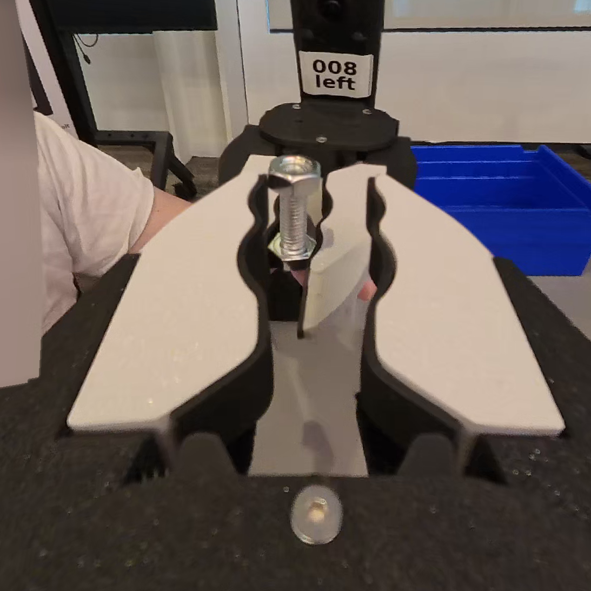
<question>Give me the direct distance from the spot at pixel (x=254, y=135) to the bolt at (x=294, y=203).</question>
<answer>approx. 0.093m</answer>
<question>Less than 0.2m between the lens and the bolt at (x=294, y=203)?</question>
<answer>yep</answer>
<question>how far away is the spot at pixel (x=351, y=91) from the camera in this shot</question>
<answer>approx. 0.226m</answer>
<question>Next, the distance between the spot at pixel (x=55, y=2) and the spot at pixel (x=351, y=91).</question>
<answer>approx. 1.712m</answer>
<question>Which sits further from the lens, the spot at pixel (x=254, y=135) or the spot at pixel (x=398, y=384)?</question>
<answer>the spot at pixel (x=254, y=135)</answer>
<question>When you look at this picture and think about how far things are from the camera, which would you say is nearer, the spot at pixel (x=356, y=504) or the spot at pixel (x=183, y=172)?</question>
<answer>the spot at pixel (x=356, y=504)</answer>
